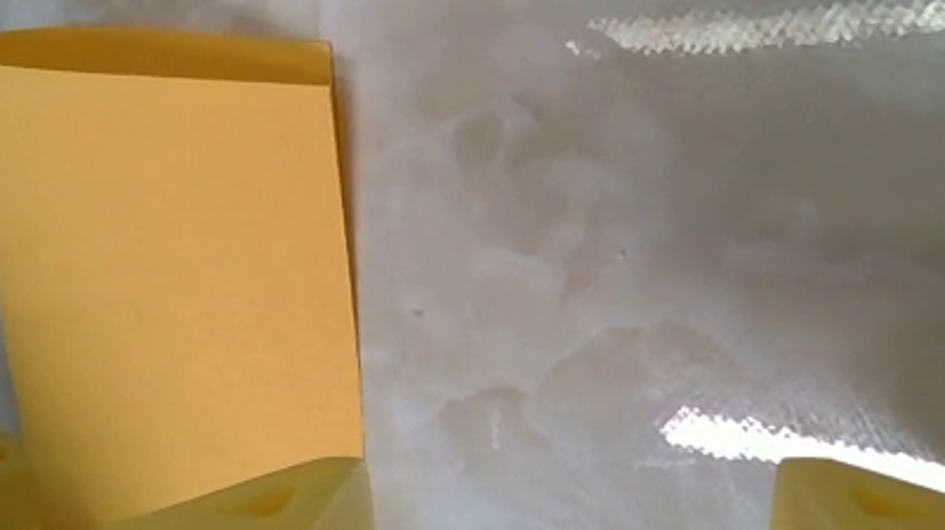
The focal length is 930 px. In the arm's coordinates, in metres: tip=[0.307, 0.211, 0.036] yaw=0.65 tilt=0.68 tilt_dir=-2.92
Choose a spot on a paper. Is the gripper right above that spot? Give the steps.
Paper: at (170, 260)
Where the gripper would land: (705, 402)
Error right in the picture ≈ -0.100 m
Error up in the picture ≈ 0.002 m
Picture right, in the arm's axes = (cos(yaw), sin(yaw)) = (cos(0.65), sin(0.65)) = (0.796, 0.605)
Picture up, in the arm's axes = (-sin(yaw), cos(yaw)) = (-0.605, 0.796)
Move = error right * picture right + error up * picture up = -0.100 * (0.796, 0.605) + 0.002 * (-0.605, 0.796) = (-0.081, -0.059) m
Target = tip + move = (0.307, 0.211) + (-0.081, -0.059) = (0.226, 0.152) m
Length of the move = sqrt((-0.081)^2 + (-0.059)^2) = 0.100 m
Lined up (within 0.02 m)? 0.100 >= 0.02, so no
